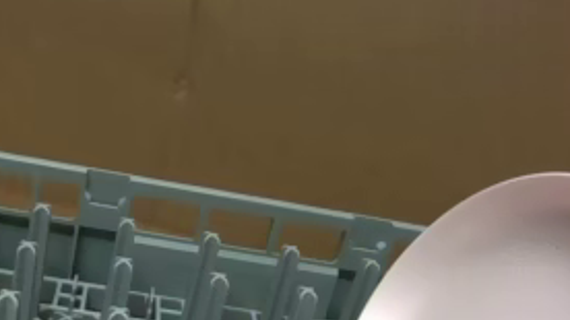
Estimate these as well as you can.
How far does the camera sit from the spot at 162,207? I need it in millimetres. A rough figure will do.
about 478mm
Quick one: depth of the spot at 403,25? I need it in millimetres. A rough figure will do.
about 573mm
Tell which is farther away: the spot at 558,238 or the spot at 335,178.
the spot at 335,178
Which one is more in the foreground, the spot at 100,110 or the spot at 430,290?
the spot at 430,290
